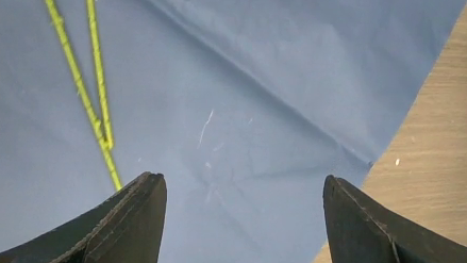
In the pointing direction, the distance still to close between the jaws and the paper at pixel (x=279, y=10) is 231 mm.
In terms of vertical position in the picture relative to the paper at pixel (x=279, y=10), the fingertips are further down.
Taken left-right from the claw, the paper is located 28 mm to the right.
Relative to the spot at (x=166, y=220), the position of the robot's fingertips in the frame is higher.
